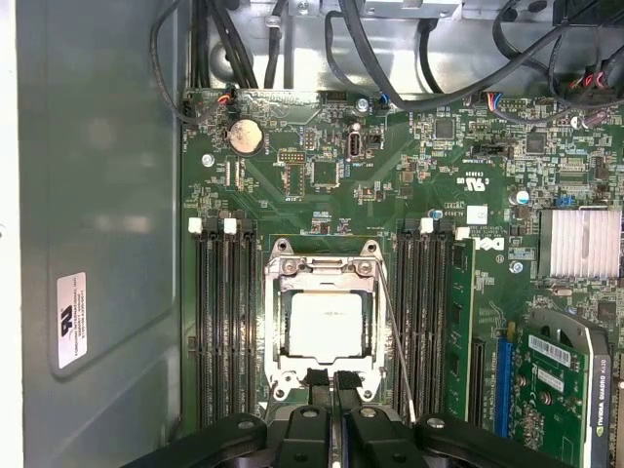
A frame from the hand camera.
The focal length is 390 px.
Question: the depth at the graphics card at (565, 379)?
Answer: It's about 188 mm away.

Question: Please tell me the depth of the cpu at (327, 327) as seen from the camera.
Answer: Estimated at 238 mm.

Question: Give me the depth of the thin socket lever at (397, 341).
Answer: I'd estimate 242 mm.

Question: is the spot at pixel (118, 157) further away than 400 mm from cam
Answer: no

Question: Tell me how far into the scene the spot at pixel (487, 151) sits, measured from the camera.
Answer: About 235 mm.

